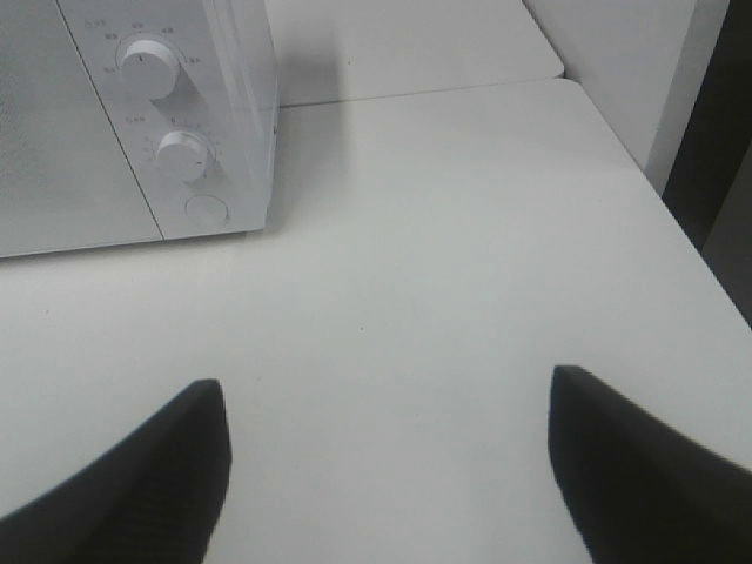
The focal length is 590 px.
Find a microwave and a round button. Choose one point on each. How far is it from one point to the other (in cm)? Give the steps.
Microwave: at (139, 105), depth ≈ 42.2 cm
Round button: at (149, 65), depth ≈ 38.8 cm
Offset across the image ≈ 2.7 cm
Depth offset = 42.2 − 38.8 = 3.4 cm
Straight-line distance = √(offset across the image² + depth offset²) = √(2.7² + 3.4²) = 4.3 cm
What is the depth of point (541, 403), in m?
0.398
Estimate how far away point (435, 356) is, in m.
0.429
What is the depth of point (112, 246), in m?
0.526
